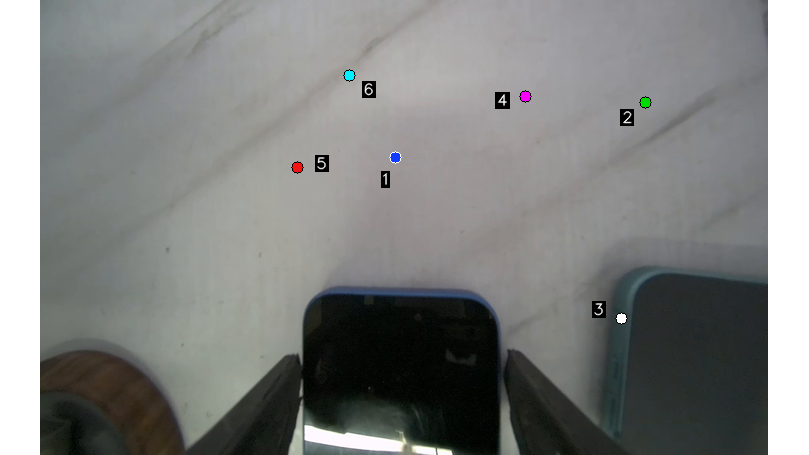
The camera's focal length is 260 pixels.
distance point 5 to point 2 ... 137 millimeters
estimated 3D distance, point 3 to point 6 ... 134 millimeters
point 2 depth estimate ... 95 millimeters
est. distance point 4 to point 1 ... 55 millimeters
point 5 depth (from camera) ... 107 millimeters
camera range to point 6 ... 105 millimeters
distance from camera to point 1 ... 103 millimeters
